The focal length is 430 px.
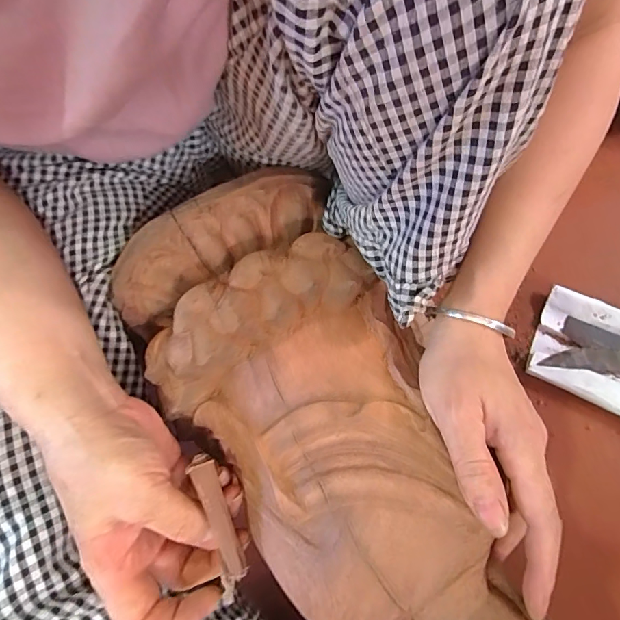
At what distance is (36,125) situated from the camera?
224mm

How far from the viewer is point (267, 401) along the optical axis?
27.0cm

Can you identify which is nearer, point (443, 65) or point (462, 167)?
point (443, 65)

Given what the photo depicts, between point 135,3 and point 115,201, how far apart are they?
0.746ft

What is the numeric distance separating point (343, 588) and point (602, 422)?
33.9 cm

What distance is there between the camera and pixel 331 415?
0.826ft

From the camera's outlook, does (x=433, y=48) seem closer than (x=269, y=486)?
Yes

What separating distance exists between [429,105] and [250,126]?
159mm

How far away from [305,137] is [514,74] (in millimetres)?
123

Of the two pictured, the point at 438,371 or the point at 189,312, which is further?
the point at 189,312

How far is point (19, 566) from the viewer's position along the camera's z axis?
0.263 metres

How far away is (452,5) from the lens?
0.410 feet

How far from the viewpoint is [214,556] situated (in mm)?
280

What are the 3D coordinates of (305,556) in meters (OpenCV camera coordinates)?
(0.000, 0.128, 0.238)

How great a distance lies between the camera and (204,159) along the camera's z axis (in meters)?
0.404

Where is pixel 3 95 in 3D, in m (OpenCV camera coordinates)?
(-0.130, -0.095, 0.204)

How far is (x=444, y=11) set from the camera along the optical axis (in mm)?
127

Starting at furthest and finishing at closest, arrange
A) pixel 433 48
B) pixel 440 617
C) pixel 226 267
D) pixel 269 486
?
pixel 226 267 → pixel 269 486 → pixel 440 617 → pixel 433 48

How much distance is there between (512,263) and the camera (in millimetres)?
247

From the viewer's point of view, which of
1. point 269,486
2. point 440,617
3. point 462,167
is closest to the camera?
point 462,167

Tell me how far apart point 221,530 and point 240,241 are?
182mm

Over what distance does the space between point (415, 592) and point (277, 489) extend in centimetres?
8.8

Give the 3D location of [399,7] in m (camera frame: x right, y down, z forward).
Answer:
(0.030, -0.100, 0.133)
